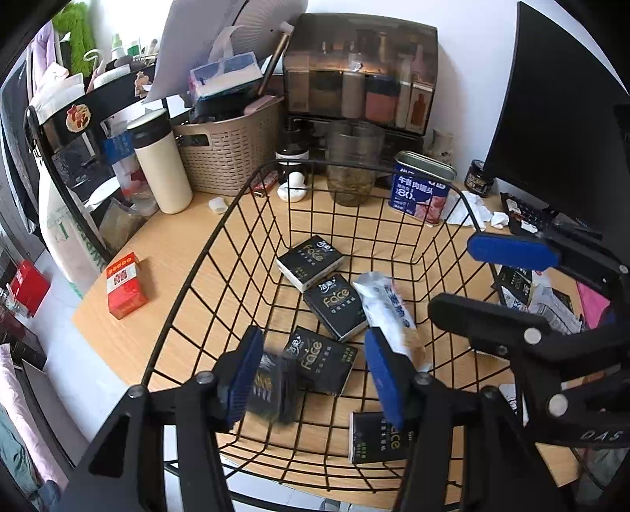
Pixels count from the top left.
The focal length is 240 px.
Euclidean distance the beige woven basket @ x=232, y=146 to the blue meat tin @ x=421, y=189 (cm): 28.2
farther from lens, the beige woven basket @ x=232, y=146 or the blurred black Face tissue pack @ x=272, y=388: beige woven basket
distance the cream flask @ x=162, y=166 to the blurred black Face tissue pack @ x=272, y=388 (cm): 34.2
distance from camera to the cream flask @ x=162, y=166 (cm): 29.4
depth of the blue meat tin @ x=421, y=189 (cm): 31.1
